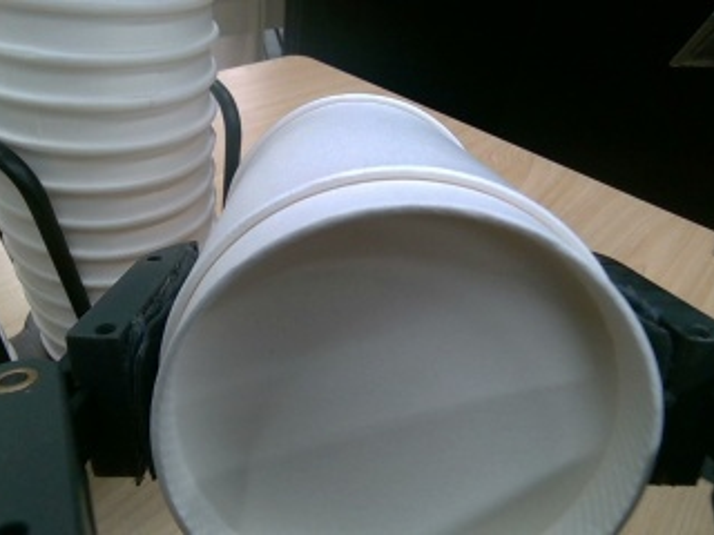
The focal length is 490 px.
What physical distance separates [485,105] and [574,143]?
9.31 inches

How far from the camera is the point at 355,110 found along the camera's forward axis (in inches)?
4.42

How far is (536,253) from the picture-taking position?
0.212 feet

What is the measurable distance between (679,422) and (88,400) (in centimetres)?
8.9

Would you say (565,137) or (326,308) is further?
(565,137)

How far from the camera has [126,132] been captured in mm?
148

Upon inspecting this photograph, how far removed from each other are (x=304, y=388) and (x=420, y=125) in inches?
2.41

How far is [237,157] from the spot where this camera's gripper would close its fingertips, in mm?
114

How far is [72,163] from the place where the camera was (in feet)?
0.483

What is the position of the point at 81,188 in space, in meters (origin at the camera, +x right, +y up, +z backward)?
(-0.090, 0.026, -0.151)

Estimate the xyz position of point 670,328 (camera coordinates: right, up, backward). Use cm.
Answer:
(4.7, -0.9, -7.6)

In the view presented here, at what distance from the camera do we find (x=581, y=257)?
0.065 metres

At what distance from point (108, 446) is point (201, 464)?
0.015m

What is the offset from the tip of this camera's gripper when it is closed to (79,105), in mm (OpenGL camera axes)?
(-82, 55, -21)

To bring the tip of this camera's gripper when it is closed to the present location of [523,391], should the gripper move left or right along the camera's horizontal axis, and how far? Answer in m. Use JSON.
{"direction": "right", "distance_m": 0.023}

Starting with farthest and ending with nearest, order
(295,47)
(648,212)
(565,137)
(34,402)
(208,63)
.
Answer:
(295,47) → (565,137) → (648,212) → (208,63) → (34,402)

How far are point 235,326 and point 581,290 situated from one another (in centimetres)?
4.7

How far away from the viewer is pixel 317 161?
7.5 centimetres

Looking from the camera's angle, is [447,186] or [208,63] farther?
[208,63]

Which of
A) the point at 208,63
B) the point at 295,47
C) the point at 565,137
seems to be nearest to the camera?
the point at 208,63

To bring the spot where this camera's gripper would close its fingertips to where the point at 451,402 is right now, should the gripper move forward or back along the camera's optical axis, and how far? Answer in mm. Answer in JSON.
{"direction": "back", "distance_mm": 43}

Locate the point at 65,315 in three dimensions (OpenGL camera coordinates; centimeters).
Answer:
(-11.9, -2.0, -18.9)

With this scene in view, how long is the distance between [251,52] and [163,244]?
197.9cm

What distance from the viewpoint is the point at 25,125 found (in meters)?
0.139

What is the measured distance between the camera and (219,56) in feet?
6.720

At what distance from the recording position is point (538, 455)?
7.4cm
